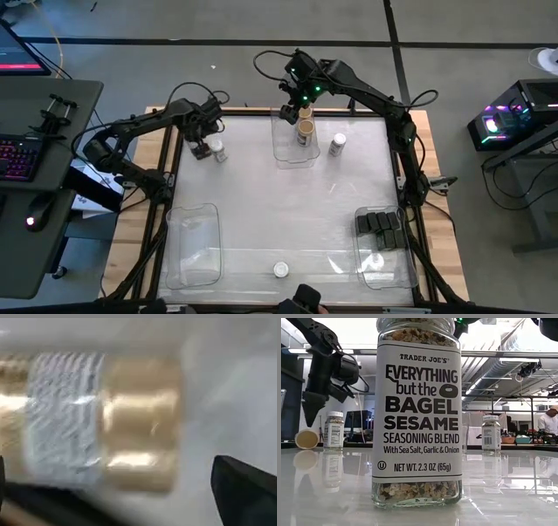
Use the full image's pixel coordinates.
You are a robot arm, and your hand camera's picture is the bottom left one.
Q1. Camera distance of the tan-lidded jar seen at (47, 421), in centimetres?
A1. 12.3 cm

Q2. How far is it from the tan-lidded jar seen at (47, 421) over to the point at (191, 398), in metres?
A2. 0.082 m

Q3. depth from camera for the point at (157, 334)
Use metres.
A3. 0.164 m

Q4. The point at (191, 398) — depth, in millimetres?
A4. 178 mm

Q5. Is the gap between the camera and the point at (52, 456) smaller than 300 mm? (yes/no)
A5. yes

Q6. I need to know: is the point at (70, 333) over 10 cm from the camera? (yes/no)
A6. yes

